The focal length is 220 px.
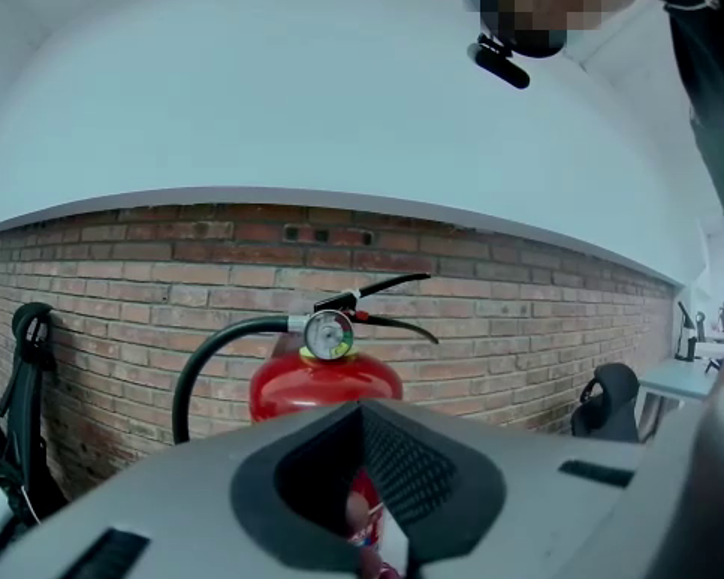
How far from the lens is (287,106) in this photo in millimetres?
408

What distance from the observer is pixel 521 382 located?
2.136ft

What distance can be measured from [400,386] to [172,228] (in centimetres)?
67.9

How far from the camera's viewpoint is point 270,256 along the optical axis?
54.1cm

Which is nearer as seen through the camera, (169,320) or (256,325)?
(256,325)

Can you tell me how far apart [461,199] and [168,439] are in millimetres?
1007

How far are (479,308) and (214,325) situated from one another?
0.734m

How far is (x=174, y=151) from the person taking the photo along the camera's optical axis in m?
0.366

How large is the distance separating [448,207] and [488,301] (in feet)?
1.103

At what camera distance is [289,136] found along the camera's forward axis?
1.343 feet

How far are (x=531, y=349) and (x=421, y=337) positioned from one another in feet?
1.438

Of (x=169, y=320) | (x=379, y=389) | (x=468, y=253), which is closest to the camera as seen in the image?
(x=379, y=389)

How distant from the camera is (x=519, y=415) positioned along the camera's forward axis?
646 millimetres

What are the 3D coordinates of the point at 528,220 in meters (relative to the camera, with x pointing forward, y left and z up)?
(0.508, -0.441, 0.181)

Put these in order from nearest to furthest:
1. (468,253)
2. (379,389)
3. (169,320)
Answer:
(379,389) < (169,320) < (468,253)

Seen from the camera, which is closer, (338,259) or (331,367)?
(331,367)

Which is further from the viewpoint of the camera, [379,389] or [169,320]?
[169,320]

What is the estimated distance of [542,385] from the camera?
2.195 ft

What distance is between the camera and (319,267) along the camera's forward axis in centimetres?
56.0

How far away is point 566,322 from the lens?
2.310 feet

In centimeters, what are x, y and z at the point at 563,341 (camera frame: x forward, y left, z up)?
(69.7, -77.6, -20.3)

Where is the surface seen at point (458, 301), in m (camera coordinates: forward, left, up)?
(0.621, -0.277, -0.035)

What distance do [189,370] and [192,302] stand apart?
18.15 inches
